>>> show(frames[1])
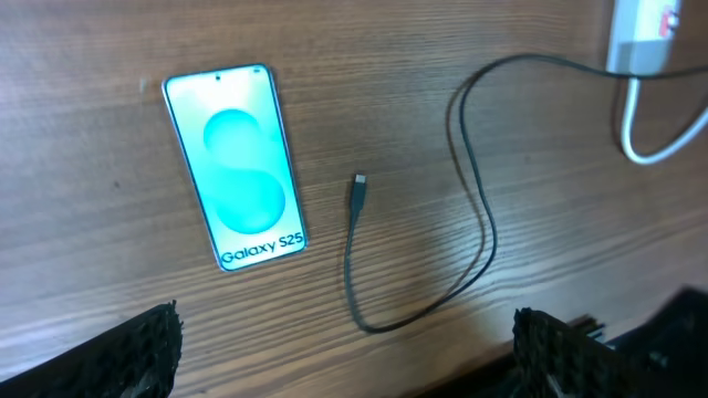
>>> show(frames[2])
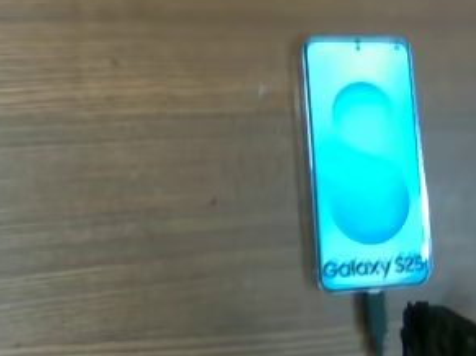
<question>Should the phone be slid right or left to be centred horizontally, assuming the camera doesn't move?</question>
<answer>Left</answer>
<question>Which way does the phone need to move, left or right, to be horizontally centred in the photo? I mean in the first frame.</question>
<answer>Right</answer>
